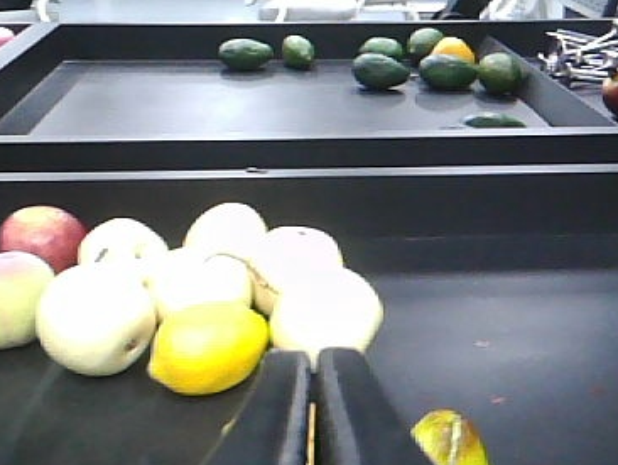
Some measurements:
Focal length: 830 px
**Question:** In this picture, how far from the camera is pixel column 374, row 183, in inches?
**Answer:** ~33.1 in

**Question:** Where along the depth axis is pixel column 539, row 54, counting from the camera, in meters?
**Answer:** ~1.579 m

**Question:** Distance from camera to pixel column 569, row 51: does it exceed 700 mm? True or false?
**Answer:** true

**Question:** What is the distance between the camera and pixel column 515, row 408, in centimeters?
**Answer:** ~59.7 cm

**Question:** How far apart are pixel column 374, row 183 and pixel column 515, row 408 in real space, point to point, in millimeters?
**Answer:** ~311 mm

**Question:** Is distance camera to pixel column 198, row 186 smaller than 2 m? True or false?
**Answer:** true

